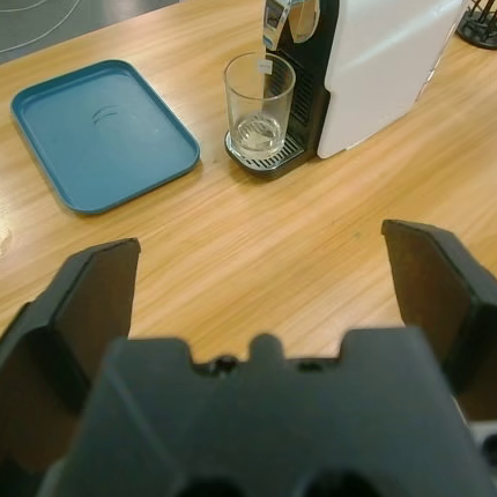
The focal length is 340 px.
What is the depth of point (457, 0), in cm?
35.5
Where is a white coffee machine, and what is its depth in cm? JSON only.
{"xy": [362, 31], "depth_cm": 29.8}
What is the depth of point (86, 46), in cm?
51.8
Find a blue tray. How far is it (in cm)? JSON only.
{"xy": [105, 139], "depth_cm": 43.3}
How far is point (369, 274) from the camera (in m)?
0.368
